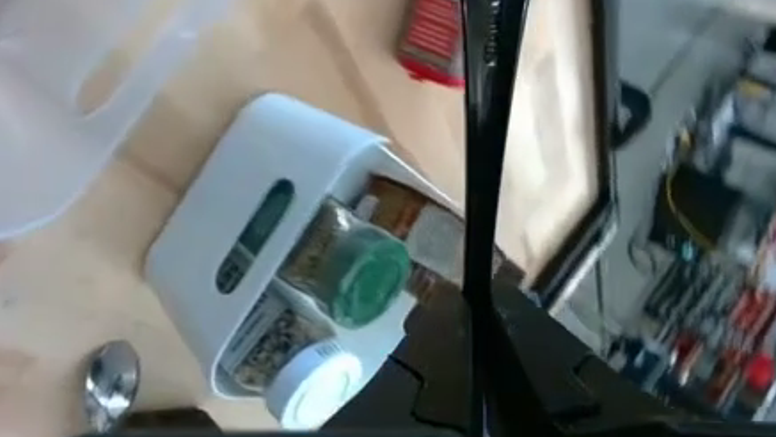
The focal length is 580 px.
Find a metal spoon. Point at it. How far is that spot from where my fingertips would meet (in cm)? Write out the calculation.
Where the fingertips would meet: pixel (467, 306), depth ~ 11.0 cm
Metal spoon: pixel (114, 361), depth ~ 30.1 cm
Forward = object depth - fingertip depth = 30.1 - 11.0 = 19.1 cm
Right of the fingertips ~ -16.8 cm
Down from the fingertips ~ 6.3 cm
Straight-line distance = sqrt(forward**2 + right**2 + down**2) = sqrt(19.1**2 + (-16.8)**2 + 6.3**2) = 26.2 cm
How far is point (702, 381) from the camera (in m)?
4.41
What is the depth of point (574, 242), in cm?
77.8
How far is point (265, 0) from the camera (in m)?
0.27
